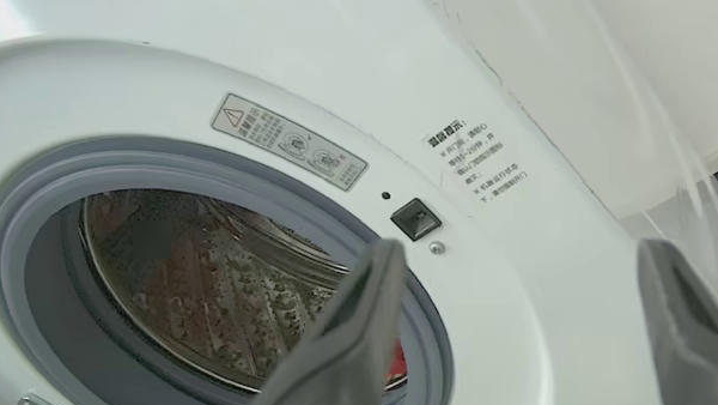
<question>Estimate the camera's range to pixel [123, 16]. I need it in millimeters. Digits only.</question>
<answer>314</answer>
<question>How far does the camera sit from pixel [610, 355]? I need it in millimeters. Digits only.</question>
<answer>342</answer>
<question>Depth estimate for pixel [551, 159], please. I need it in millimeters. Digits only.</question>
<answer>285</answer>
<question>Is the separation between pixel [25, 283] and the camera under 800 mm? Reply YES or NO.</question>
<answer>YES.</answer>
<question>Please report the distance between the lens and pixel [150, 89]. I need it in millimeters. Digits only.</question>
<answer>355</answer>
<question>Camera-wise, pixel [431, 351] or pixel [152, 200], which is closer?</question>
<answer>pixel [431, 351]</answer>
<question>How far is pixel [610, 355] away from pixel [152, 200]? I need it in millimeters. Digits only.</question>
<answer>601</answer>
